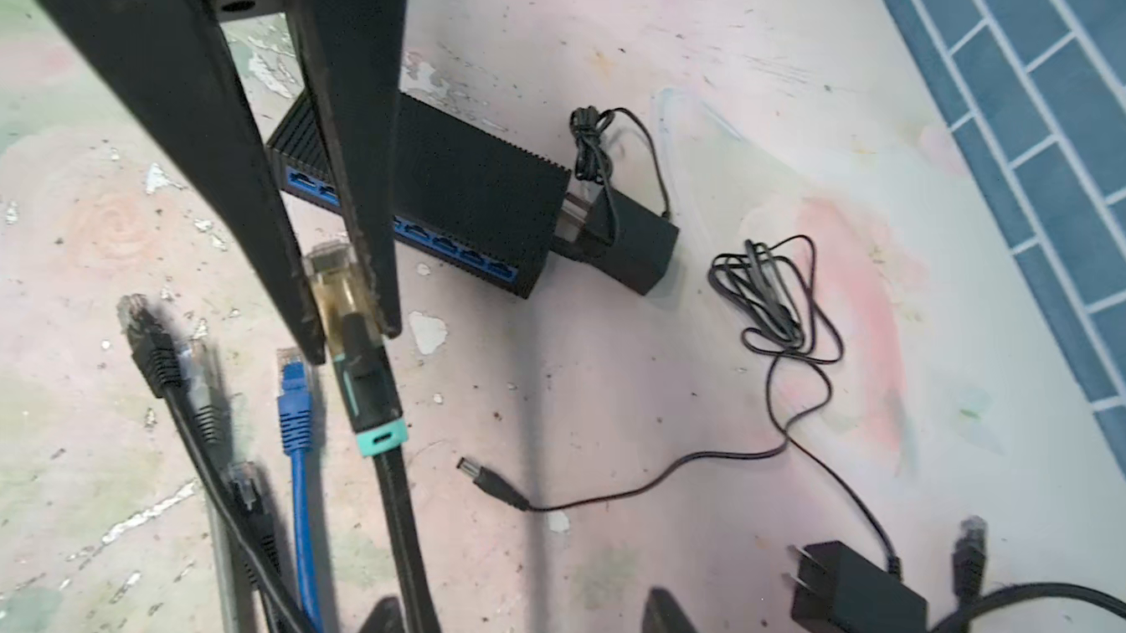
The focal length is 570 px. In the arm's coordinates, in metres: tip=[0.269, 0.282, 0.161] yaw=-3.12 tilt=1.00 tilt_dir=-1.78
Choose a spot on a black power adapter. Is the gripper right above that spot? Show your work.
Black power adapter: pixel (855, 608)
Going straight down, the gripper lands at: (384, 626)
Error right in the image ≈ 0.199 m
Error up in the image ≈ 0.005 m
Image right, in the arm's axes = (cos(yaw), sin(yaw)) = (cos(-3.12), sin(-3.12)) = (-1.000, -0.022)
Image up, in the arm's axes = (-sin(yaw), cos(yaw)) = (0.022, -1.000)
Move = error right * image right + error up * image up = 0.199 * (-1.000, -0.022) + 0.005 * (0.022, -1.000) = (-0.199, -0.009) m
New position = tip + move = (0.269, 0.282) + (-0.199, -0.009) = (0.070, 0.273) m
Distance to move = sqrt((-0.199)^2 + (-0.009)^2) = 0.199 m
Lined up (within 0.02 m)? 0.199 >= 0.02, so no
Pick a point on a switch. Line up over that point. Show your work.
Switch: pixel (463, 181)
Going straight down, the gripper lands at: (384, 626)
Error right in the image ≈ 0.017 m
Error up in the image ≈ 0.184 m
Image right, in the arm's axes = (cos(yaw), sin(yaw)) = (cos(-3.12), sin(-3.12)) = (-1.000, -0.022)
Image up, in the arm's axes = (-sin(yaw), cos(yaw)) = (0.022, -1.000)
Move = error right * image right + error up * image up = 0.017 * (-1.000, -0.022) + 0.184 * (0.022, -1.000) = (-0.013, -0.184) m
New position = tip + move = (0.269, 0.282) + (-0.013, -0.184) = (0.256, 0.098) m
Distance to move = sqrt((-0.013)^2 + (-0.184)^2) = 0.184 m
Lined up already (within 0.02 m)? 0.184 >= 0.02, so no
